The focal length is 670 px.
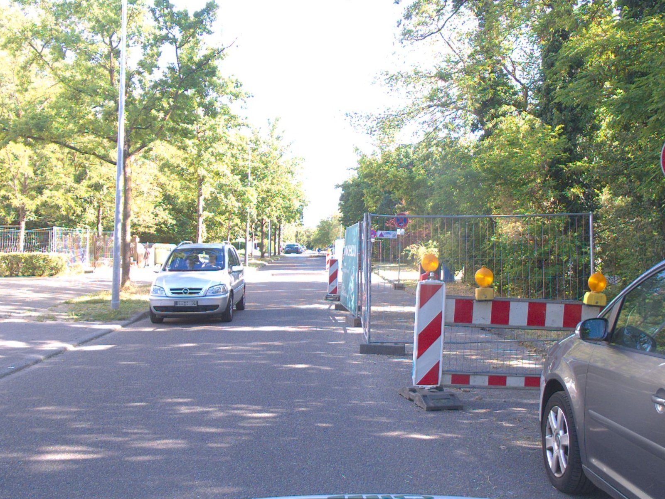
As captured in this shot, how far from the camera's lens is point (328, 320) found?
1419 cm

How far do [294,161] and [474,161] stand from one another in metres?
60.2

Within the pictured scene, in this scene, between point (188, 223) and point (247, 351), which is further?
point (188, 223)

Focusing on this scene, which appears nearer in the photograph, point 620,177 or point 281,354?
point 281,354

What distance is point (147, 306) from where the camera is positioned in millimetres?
16785

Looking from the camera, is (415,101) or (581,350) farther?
(415,101)

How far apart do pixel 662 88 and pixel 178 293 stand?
9.96m

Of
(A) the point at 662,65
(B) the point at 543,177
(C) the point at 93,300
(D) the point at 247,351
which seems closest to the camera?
(A) the point at 662,65

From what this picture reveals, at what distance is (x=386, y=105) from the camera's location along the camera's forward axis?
80.8 feet

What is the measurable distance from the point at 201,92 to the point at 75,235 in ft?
81.5

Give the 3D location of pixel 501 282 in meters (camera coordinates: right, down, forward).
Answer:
(4.98, 0.95, 19.76)

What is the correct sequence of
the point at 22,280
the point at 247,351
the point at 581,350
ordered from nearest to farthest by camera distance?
the point at 581,350 < the point at 247,351 < the point at 22,280

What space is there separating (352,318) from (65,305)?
24.8ft

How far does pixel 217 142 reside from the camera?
1265 inches

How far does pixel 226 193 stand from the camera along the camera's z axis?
44421 millimetres

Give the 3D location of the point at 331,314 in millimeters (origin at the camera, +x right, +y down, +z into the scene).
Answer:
(-29, 1431, 15536)

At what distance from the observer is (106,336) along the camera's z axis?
1209cm

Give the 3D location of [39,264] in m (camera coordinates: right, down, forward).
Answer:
(-11.58, 0.56, 26.79)

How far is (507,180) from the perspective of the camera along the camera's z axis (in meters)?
15.6

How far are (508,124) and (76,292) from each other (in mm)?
13619

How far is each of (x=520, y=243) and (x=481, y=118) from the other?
7.49m

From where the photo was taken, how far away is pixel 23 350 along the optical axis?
33.1 ft

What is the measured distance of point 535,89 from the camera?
15.9 meters
